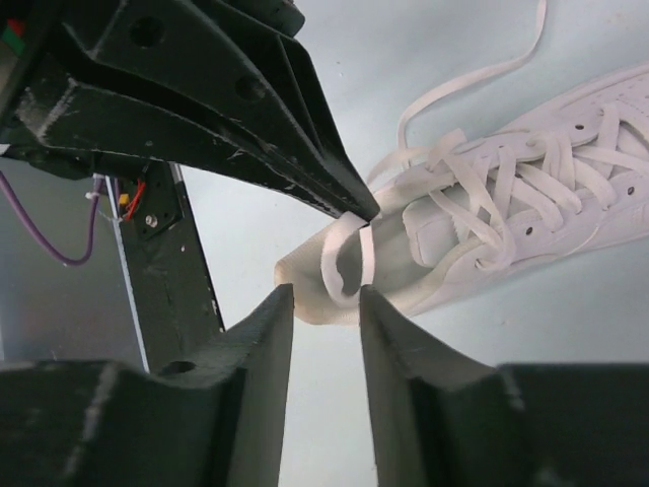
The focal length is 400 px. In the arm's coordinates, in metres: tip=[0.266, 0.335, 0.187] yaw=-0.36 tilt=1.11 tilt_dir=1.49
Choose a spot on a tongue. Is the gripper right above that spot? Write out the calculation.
Tongue: pixel (431, 228)
Spot straight below the gripper: (399, 295)
Offset right in the image ≈ 0.024 m
Offset up in the image ≈ 0.032 m
Image right, in the arm's axes = (cos(yaw), sin(yaw)) = (cos(-0.36), sin(-0.36)) = (0.936, -0.352)
Image up, in the arm's axes = (-sin(yaw), cos(yaw)) = (0.352, 0.936)
Move = offset right × image right + offset up × image up = 0.024 × (0.936, -0.352) + 0.032 × (0.352, 0.936) = (0.034, 0.022) m
New position = tip + move = (0.266, 0.335) + (0.034, 0.022) = (0.300, 0.357) m
Length of the move = √(0.034² + 0.022²) = 0.040 m
Lined up (within 0.02 m)? 0.040 ≥ 0.02, so no
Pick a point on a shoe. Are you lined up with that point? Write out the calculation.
Shoe: pixel (551, 188)
Spot straight below the gripper: (399, 295)
Offset right in the image ≈ 0.078 m
Offset up in the image ≈ 0.048 m
Image right, in the arm's axes = (cos(yaw), sin(yaw)) = (cos(-0.36), sin(-0.36)) = (0.936, -0.352)
Image up, in the arm's axes = (-sin(yaw), cos(yaw)) = (0.352, 0.936)
Move = offset right × image right + offset up × image up = 0.078 × (0.936, -0.352) + 0.048 × (0.352, 0.936) = (0.090, 0.017) m
New position = tip + move = (0.266, 0.335) + (0.090, 0.017) = (0.356, 0.352) m
Length of the move = √(0.090² + 0.017²) = 0.092 m
Lined up (within 0.02 m)? 0.092 ≥ 0.02, so no
